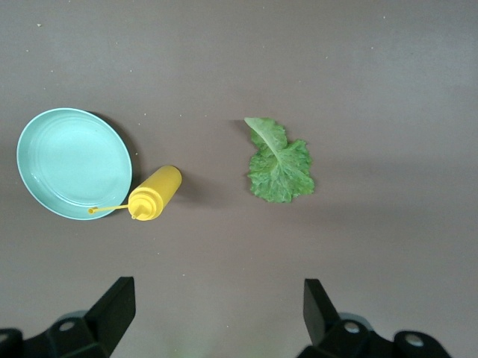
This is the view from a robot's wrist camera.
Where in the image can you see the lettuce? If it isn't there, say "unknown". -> (278,161)
